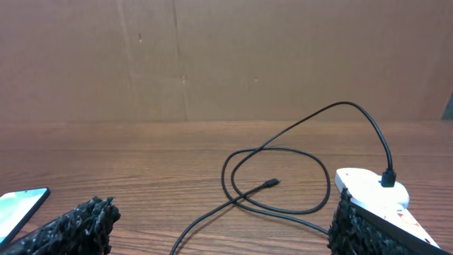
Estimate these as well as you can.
**The phone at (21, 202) lands on which side, left or right, if the image is flipped top-to-bottom?**
left

**Where, left or right, would the black plug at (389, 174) be in a top-bottom flipped copy of the picture?**
right

**In the camera image, with column numbers increasing leftward, does the black plug have a larger or smaller column number than the gripper?**
smaller

**If one sentence says the phone is not left of centre and another says the phone is not right of centre, which sentence is wrong, the second or the first?**
the first

